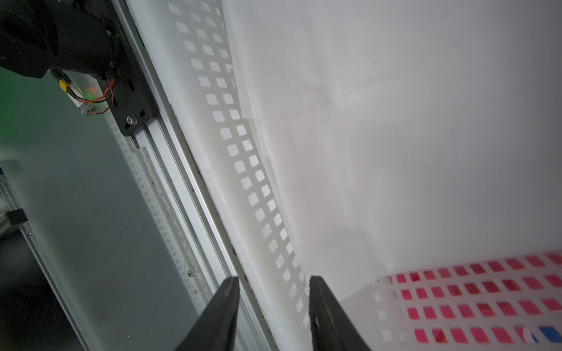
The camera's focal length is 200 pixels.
Question: Estimate the camera's range to the spot at (111, 41). No need to be exact.
Answer: about 230 mm

Question: Is the camera closer to the spot at (457, 98) than to the spot at (98, 72)? Yes or no?
Answer: yes

Question: Does the camera see the spot at (293, 95) at a greater distance than the spot at (93, 65)? Yes or no?
Answer: no

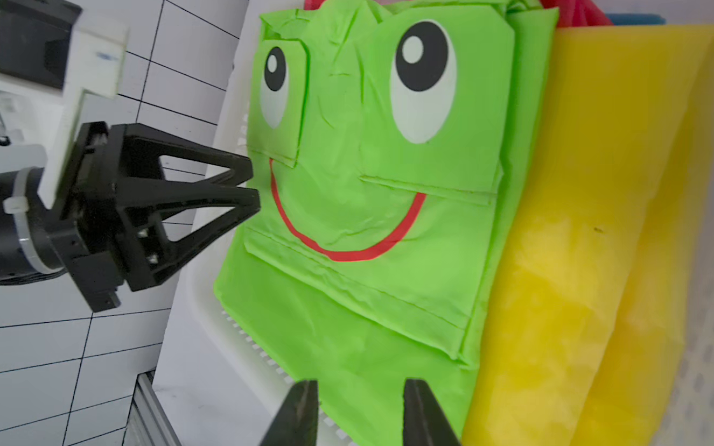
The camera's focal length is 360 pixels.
Question: Estimate the camera's range to the spot at (679, 52). No need to be exact.
Answer: about 116 mm

Question: Does the camera see the spot at (597, 422) at a greater distance than the spot at (410, 376)? Yes or no?
Answer: no

